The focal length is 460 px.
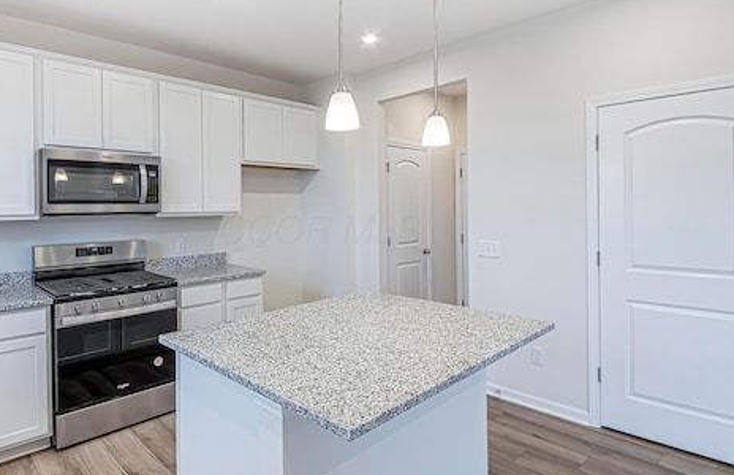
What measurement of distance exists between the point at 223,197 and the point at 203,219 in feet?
1.21

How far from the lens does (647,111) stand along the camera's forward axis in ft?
9.49

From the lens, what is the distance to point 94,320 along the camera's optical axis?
8.79 feet

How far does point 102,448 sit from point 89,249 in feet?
4.43

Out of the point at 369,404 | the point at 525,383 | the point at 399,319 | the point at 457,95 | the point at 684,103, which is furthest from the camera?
the point at 457,95

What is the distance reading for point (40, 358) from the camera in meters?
2.52

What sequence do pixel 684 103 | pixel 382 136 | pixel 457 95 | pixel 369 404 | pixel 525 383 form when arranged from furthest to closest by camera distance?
pixel 457 95 → pixel 382 136 → pixel 525 383 → pixel 684 103 → pixel 369 404

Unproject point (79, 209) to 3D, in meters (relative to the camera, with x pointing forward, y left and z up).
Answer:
(2.83, 1.88, 0.18)

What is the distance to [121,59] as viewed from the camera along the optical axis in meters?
3.39

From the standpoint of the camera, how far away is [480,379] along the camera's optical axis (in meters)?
2.21

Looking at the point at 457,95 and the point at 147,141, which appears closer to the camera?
the point at 147,141

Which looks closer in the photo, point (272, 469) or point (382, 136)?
point (272, 469)

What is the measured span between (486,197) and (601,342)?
1222mm

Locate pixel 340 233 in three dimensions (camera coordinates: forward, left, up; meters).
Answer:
(4.48, 0.27, 0.04)

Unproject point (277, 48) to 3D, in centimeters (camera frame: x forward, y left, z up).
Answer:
(364, 73, 153)

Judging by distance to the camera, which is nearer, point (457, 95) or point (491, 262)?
point (491, 262)

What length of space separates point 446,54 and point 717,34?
1.66 m

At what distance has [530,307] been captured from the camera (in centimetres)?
339

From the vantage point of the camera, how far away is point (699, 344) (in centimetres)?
283

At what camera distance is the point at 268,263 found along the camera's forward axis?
4499 mm

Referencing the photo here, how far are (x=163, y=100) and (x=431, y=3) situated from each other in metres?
2.01

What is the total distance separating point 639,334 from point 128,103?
3.67m

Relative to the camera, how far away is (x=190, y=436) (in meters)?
1.80
